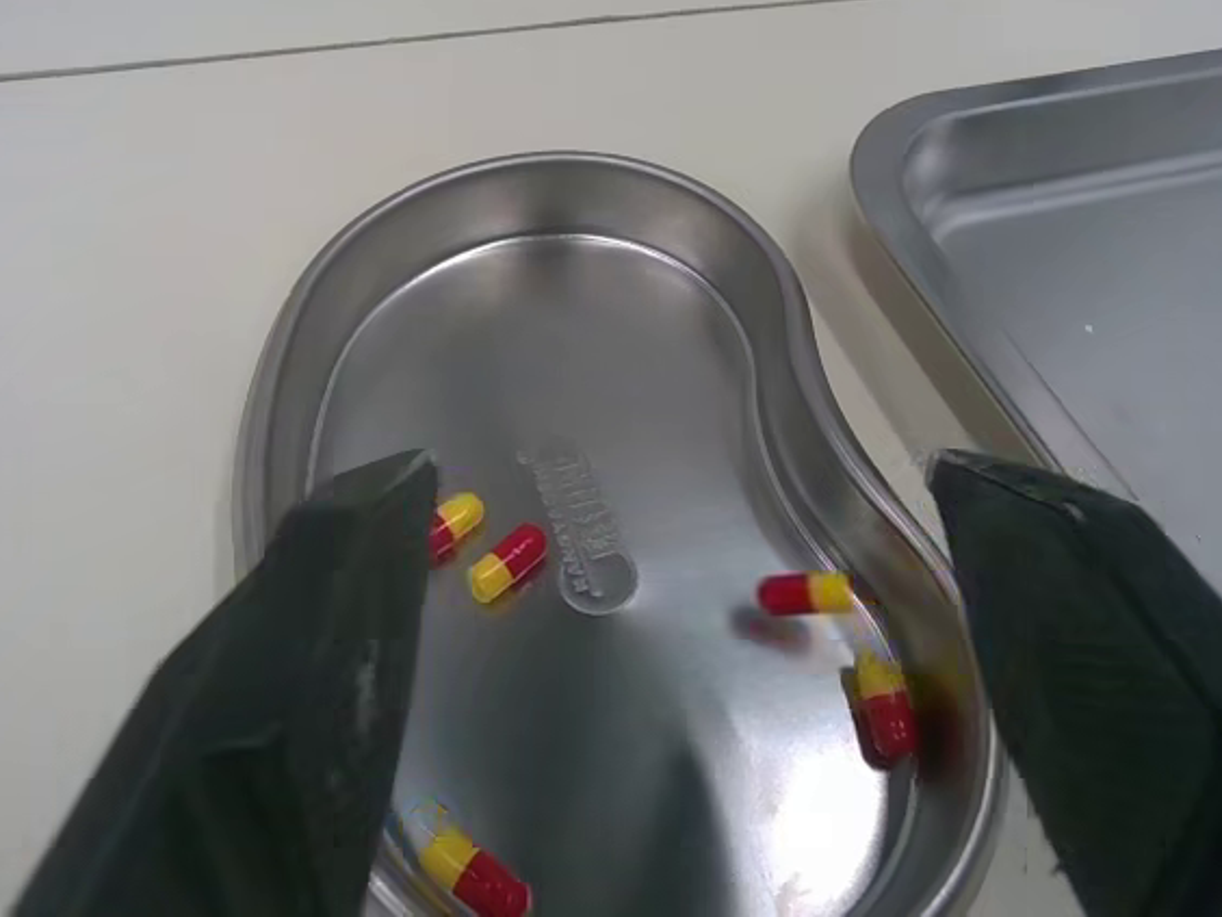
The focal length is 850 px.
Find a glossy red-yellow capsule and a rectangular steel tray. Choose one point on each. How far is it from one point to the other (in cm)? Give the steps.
Glossy red-yellow capsule: pixel (882, 694), depth ~ 14.4 cm
Rectangular steel tray: pixel (1095, 228), depth ~ 23.7 cm
Gap in the image plane ~ 13.2 cm
Depth gap = 23.7 - 14.4 = 9.3 cm
Distance = sqrt(gap in the image plane**2 + depth gap**2) = sqrt(13.2**2 + 9.3**2) = 16.1 cm
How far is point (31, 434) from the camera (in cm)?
16.3
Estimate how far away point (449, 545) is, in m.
0.158
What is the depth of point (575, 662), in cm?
15.0
